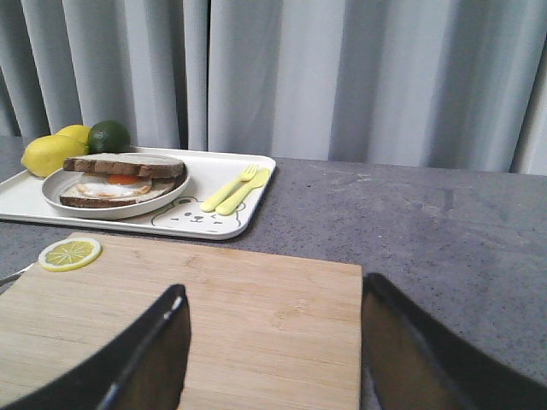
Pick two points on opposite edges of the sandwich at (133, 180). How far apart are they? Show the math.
True size ≈ 14.1 cm
Edges: (78, 180), (183, 180)
Apparent size = 183 - 78 = 105 px
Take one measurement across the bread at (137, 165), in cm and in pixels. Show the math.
True size ≈ 16.1 cm
Edges: (64, 159), (184, 169)
Apparent size = √((184 - 64)² + (169 - 159)²) = 120 px
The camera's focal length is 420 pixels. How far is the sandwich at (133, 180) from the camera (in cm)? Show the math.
Depth = focal length · true size / apparent size = 420 · 14.1 / 105 = 56.4 cm
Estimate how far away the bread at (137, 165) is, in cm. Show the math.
Depth = focal length · true size / apparent size = 420 · 16.1 / 120 = 56.4 cm
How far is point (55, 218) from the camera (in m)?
0.527
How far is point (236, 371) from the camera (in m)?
0.308
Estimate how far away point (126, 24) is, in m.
0.738
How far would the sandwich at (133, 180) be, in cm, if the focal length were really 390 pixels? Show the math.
Depth = focal length · true size / apparent size = 390 · 14.1 / 105 = 52.4 cm
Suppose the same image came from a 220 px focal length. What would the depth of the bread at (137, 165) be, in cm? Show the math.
Depth = focal length · true size / apparent size = 220 · 16.1 / 120 = 29.5 cm
